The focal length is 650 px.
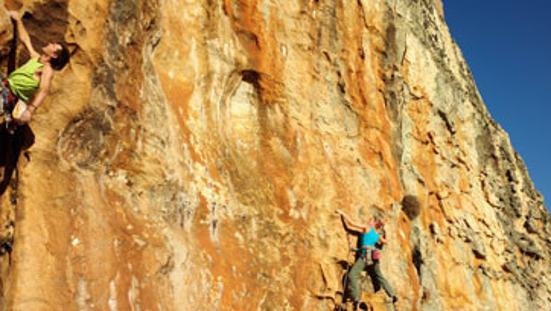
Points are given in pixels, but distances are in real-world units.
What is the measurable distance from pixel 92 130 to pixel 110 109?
1.54 ft

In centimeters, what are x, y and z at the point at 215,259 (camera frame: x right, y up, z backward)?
(-96, -167, -1043)

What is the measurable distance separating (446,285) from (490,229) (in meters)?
4.72

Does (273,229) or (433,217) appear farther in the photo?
(433,217)

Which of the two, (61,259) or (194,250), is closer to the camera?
(61,259)

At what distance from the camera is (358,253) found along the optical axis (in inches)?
515

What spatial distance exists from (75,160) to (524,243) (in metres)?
19.0

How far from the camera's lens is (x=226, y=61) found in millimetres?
12254

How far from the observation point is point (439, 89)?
19972mm

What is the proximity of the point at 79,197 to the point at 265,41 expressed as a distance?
5.44 m

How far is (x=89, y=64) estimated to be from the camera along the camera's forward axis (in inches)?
375

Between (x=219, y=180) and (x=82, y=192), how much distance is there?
105 inches

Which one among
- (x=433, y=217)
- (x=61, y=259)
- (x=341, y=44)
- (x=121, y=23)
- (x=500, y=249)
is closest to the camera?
(x=61, y=259)

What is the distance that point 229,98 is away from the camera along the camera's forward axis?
1236 cm

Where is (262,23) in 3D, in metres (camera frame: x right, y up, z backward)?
(-0.25, 2.56, -13.00)

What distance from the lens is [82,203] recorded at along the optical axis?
898cm

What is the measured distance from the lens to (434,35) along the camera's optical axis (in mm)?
21582

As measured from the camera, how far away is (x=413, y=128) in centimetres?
1833

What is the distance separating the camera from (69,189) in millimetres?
8920

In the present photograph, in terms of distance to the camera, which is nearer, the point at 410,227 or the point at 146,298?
the point at 146,298

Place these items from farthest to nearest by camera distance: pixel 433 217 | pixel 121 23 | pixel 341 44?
pixel 433 217
pixel 341 44
pixel 121 23

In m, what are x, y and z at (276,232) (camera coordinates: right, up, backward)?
(0.02, -1.38, -11.69)

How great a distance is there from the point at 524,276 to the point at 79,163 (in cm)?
1773
